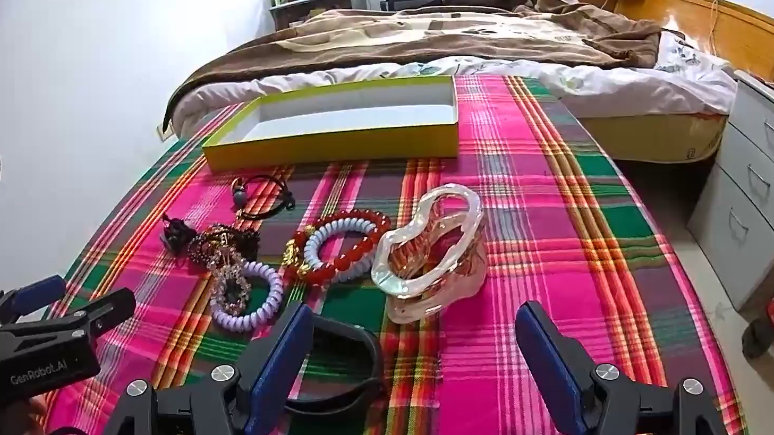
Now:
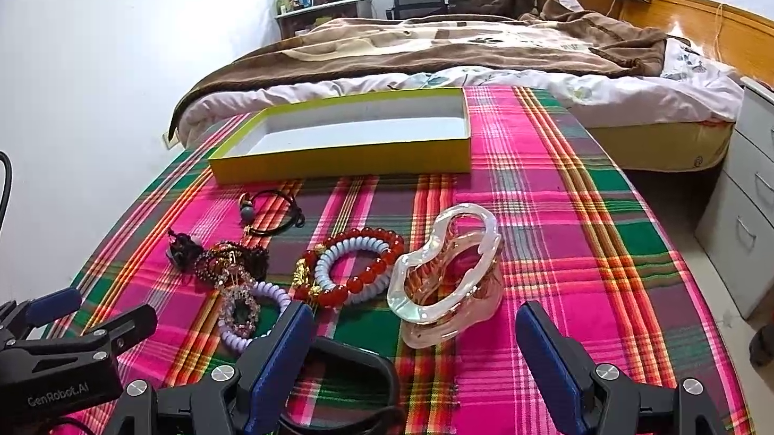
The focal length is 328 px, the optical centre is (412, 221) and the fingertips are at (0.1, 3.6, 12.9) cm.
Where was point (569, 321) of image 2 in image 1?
[552, 299]
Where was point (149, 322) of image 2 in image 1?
[128, 304]
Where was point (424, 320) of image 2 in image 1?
[406, 293]
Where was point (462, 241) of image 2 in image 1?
[447, 221]
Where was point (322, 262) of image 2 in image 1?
[311, 242]
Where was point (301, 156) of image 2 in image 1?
[293, 142]
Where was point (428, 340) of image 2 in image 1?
[412, 315]
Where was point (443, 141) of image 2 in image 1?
[432, 126]
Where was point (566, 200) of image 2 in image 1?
[552, 184]
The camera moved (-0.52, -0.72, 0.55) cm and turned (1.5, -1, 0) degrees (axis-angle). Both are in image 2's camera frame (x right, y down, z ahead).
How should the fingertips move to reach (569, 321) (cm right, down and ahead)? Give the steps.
In image 1: (552, 299)
Lens distortion: too large to triangulate
Depth by eye ≈ 16.4 cm
Right of the camera ≈ 8.9 cm
Down from the camera ≈ 5.6 cm
Offset = (right, down, depth) - fingertips = (8.9, 5.6, 16.4) - (0.1, 3.6, 12.9) = (8.8, 2.0, 3.5) cm
Is that point where the fingertips would close? no
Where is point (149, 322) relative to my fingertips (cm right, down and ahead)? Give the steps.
In image 1: (128, 304)
Lens distortion: too large to triangulate
Depth by eye ≈ 13.2 cm
Right of the camera ≈ -14.6 cm
Down from the camera ≈ 5.6 cm
Offset = (right, down, depth) - fingertips = (-14.6, 5.6, 13.2) - (0.1, 3.6, 12.9) = (-14.7, 2.0, 0.3) cm
Is that point where the fingertips would close? no
